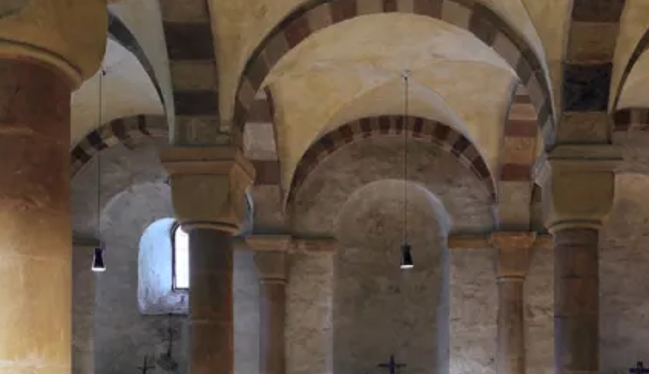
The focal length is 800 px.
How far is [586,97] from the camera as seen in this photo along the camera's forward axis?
8.03 metres

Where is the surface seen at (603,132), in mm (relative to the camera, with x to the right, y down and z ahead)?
(2821, -546, 7970)

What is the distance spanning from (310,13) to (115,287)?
803cm

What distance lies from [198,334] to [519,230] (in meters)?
6.62

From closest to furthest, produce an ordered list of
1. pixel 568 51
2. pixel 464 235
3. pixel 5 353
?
pixel 5 353 < pixel 568 51 < pixel 464 235

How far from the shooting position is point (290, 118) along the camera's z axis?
12787mm

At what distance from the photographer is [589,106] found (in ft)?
26.3

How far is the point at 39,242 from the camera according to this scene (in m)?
4.10

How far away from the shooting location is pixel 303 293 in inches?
542

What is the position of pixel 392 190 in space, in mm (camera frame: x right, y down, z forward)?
(1254, 88, 14668)

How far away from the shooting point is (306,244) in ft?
45.2

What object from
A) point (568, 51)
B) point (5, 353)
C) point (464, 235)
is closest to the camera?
point (5, 353)

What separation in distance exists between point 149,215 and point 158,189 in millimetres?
598

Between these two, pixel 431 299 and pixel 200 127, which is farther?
pixel 431 299

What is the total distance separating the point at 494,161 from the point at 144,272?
695 centimetres

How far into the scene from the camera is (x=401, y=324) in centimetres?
1478

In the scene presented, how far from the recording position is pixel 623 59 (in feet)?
27.5

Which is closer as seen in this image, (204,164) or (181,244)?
(204,164)

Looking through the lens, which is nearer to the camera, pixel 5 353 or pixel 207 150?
pixel 5 353

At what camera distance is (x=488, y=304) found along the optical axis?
13467mm

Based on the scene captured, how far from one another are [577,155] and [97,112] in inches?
335

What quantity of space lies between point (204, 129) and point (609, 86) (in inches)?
162

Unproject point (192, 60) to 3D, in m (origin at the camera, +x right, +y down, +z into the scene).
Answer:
(-1.30, -1.24, 8.38)
